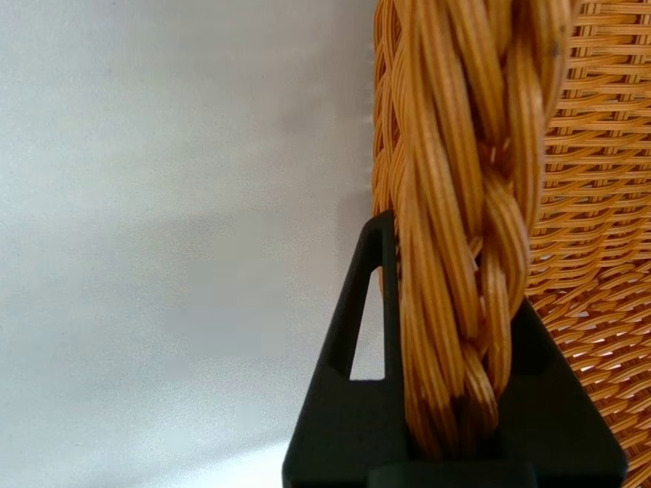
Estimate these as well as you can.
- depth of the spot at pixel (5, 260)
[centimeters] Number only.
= 13.7
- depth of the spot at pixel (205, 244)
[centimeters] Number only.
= 15.1
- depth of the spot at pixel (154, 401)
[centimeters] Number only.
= 17.3
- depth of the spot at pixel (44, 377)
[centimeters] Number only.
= 15.6
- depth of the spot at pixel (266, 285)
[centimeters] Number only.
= 16.4
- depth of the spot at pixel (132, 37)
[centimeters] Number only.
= 12.0
